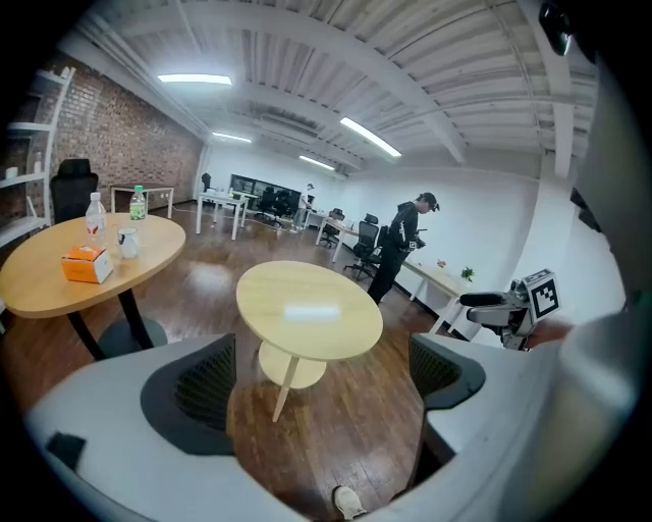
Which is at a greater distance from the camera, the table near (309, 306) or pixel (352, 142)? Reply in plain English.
Pixel (352, 142) is deeper.

